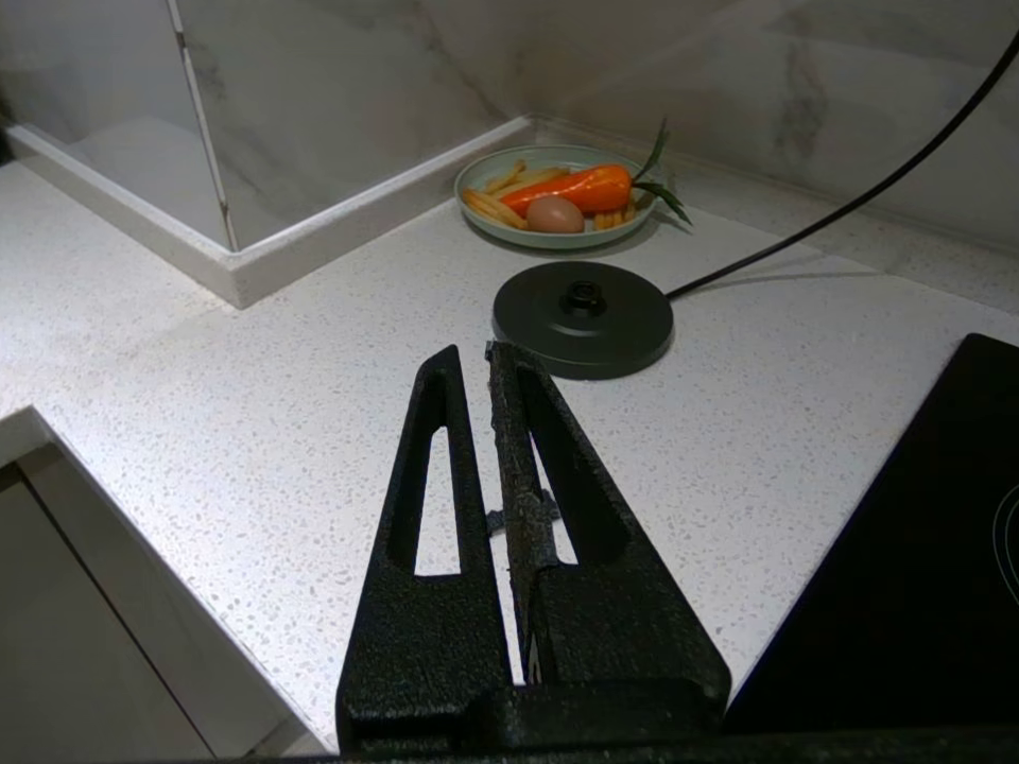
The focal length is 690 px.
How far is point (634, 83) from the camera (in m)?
0.68
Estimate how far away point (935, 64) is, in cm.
50.2
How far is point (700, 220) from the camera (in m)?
0.66
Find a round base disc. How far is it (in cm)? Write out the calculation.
Location: (582, 317)
Opposite edges: (491, 320), (674, 320)
Size in pixels = 674 − 491 = 183 px
True size ≈ 14.0 cm
Depth = focal length × true size / size in pixels = 690 × 14.0 / 183 = 52.8 cm
